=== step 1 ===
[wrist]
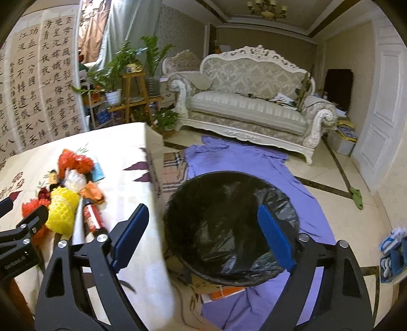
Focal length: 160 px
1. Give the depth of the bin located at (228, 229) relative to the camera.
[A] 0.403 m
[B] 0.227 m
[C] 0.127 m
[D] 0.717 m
A
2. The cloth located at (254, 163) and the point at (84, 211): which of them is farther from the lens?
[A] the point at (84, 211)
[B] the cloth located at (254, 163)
B
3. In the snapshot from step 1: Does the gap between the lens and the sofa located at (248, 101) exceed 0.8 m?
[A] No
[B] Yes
B
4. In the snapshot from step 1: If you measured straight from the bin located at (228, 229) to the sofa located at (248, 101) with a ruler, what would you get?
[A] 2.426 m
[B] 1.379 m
B
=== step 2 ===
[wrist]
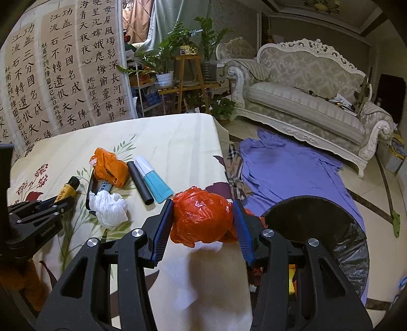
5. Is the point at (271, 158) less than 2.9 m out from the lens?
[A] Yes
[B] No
A
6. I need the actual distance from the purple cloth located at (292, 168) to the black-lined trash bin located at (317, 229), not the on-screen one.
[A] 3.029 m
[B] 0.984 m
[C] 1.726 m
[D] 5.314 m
B
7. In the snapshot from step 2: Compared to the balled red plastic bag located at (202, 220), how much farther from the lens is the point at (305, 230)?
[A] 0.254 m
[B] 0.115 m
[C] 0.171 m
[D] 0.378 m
C
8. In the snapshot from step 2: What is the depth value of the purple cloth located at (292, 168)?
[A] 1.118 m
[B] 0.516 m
A
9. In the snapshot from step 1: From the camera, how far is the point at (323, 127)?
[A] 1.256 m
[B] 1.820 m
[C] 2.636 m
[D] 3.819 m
A
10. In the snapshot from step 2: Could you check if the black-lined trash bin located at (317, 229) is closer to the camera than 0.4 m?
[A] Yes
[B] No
A
